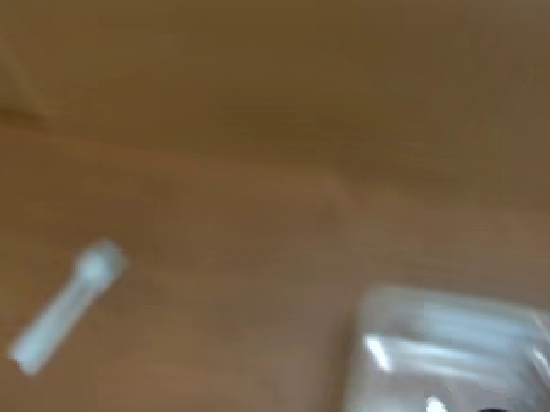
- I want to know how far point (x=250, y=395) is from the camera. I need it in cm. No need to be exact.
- approx. 52cm
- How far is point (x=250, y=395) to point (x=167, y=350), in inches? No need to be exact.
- approx. 4in
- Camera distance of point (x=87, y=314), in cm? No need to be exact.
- approx. 56cm
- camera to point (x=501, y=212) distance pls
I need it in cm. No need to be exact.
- approx. 61cm
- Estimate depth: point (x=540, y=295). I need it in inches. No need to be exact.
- approx. 22in
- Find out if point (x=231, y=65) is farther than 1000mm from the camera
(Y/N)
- N
